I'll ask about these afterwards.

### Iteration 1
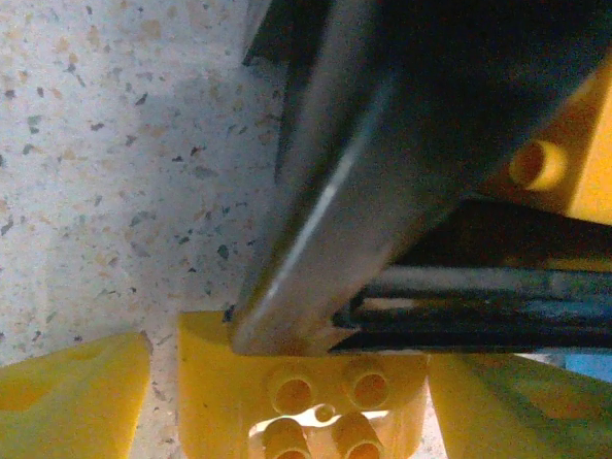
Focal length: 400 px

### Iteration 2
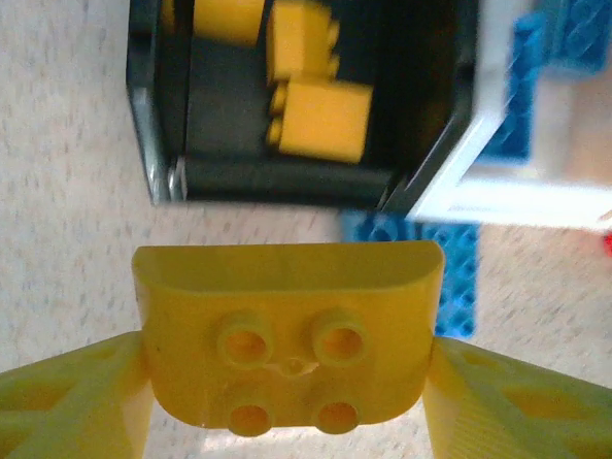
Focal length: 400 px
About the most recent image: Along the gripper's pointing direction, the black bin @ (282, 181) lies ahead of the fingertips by 9 centimetres.
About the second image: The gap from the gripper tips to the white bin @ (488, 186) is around 14 centimetres.
